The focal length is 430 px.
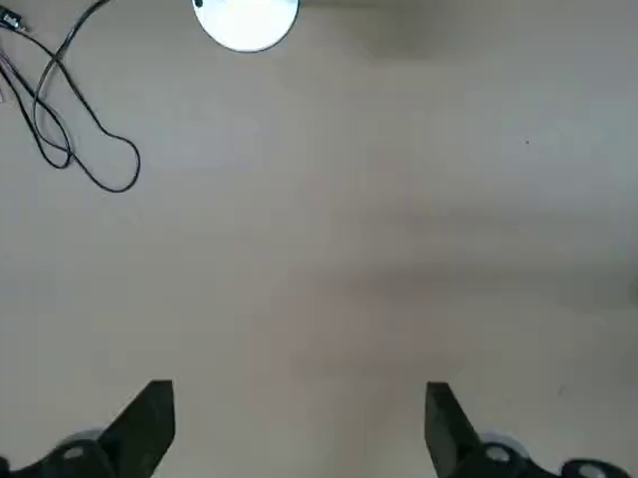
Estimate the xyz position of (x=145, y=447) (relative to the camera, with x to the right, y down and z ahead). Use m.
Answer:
(-0.048, 0.058, 0.119)

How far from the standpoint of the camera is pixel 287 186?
62.5cm

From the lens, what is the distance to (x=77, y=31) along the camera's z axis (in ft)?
1.930

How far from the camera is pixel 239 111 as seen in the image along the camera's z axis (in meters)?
0.608

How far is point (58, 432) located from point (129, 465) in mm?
718

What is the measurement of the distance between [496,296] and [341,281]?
0.240 meters

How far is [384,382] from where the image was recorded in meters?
0.675

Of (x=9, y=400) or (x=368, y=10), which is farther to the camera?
(x=9, y=400)

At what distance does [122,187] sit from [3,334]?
0.294 metres

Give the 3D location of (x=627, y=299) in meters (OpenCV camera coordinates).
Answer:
(0.483, 0.094, 0.662)

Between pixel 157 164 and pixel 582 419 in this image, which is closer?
pixel 157 164

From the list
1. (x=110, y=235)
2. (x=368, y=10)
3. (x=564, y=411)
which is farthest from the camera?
(x=564, y=411)

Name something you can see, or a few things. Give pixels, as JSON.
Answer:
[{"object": "black cable", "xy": [68, 142]}]

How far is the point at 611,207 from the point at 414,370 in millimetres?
387

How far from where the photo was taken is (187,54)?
595 mm

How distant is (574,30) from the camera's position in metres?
0.599

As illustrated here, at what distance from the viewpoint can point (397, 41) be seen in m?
0.598

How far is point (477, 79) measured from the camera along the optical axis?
0.607 meters
